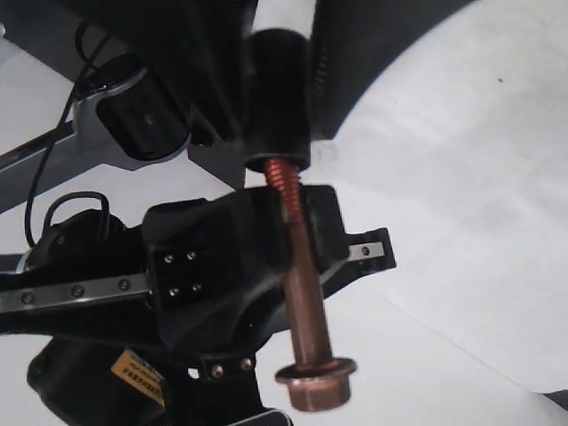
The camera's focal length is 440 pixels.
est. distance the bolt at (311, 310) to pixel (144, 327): 8.2 cm
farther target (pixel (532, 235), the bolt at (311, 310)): Pixel (532, 235)
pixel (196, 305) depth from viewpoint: 14.8 cm
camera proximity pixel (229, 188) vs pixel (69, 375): Pixel (69, 375)
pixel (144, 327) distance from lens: 16.0 cm
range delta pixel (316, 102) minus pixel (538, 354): -51.5 cm
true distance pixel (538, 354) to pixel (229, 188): 52.3 cm
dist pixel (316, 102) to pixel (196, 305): 8.2 cm
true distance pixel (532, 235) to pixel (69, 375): 43.4 cm
